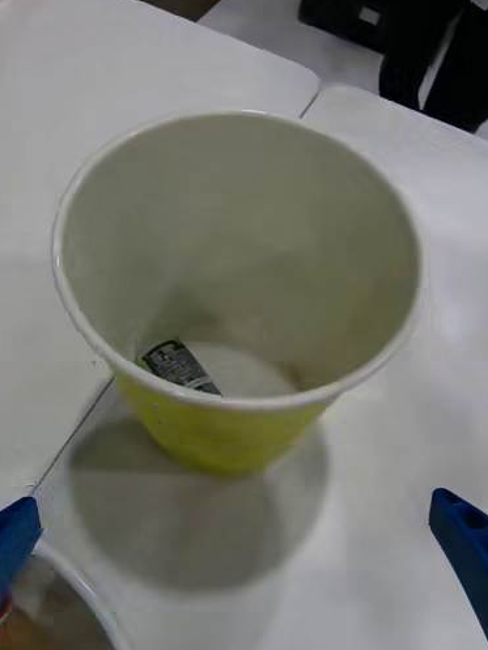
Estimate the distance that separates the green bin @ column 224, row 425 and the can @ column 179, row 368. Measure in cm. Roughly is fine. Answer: 19 cm
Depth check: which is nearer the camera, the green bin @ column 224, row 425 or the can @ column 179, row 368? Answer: the green bin
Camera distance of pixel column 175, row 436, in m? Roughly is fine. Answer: 0.33 m
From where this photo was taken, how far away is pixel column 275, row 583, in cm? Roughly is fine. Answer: 40 cm
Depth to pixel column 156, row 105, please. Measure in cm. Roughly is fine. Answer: 69 cm
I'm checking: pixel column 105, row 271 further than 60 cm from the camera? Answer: no
